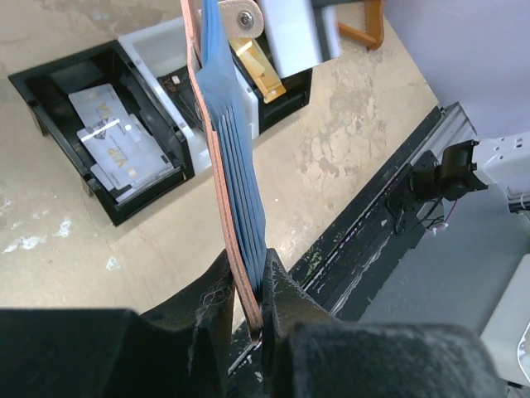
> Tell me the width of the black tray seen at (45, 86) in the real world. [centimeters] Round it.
Somewhere near 12 cm.
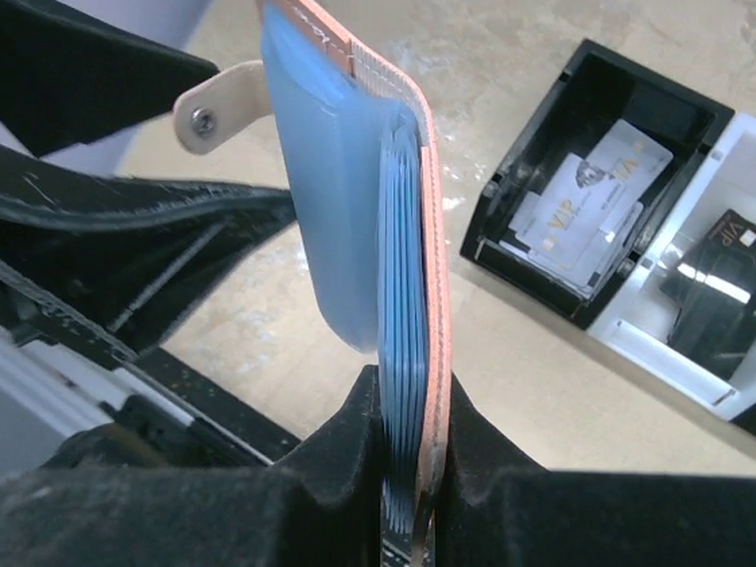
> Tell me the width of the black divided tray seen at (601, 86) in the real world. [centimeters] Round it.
Somewhere near 12 cm.
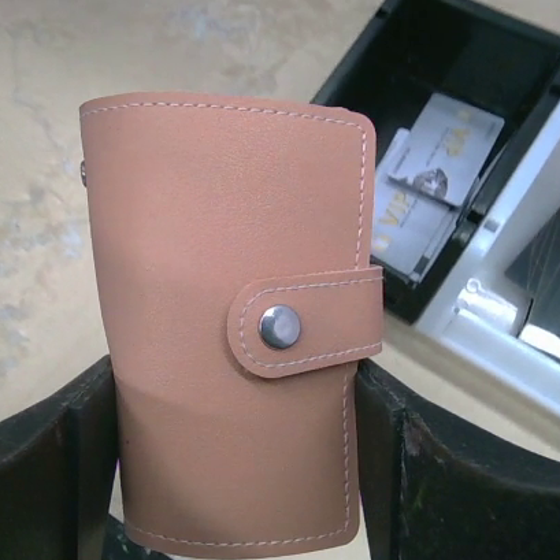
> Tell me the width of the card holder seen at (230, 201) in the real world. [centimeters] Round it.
Somewhere near 7 cm.
